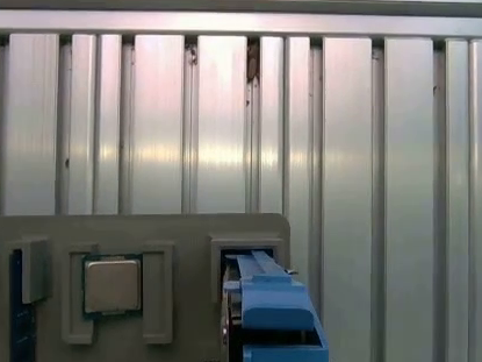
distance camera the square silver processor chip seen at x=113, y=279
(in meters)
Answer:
0.270 meters
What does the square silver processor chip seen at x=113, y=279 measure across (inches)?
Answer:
1.2 inches
